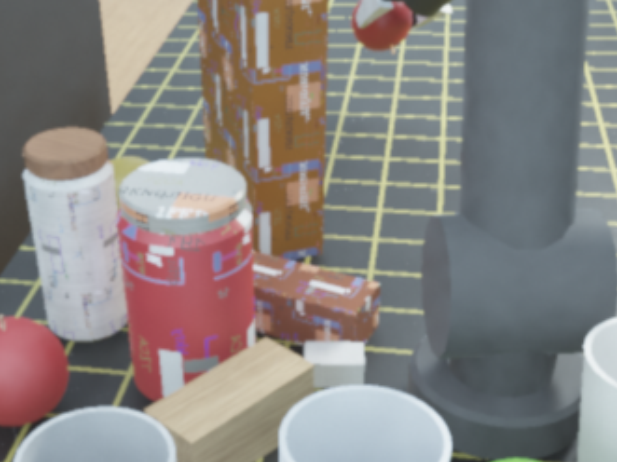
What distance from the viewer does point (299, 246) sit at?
0.82 m

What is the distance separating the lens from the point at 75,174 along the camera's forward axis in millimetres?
655

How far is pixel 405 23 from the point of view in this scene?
1.06 metres

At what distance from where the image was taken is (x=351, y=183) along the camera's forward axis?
948 millimetres

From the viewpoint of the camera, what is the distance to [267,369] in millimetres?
620

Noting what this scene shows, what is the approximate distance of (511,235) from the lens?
580 millimetres

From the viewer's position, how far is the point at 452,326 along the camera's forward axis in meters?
0.58

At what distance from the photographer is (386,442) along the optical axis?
20.56 inches
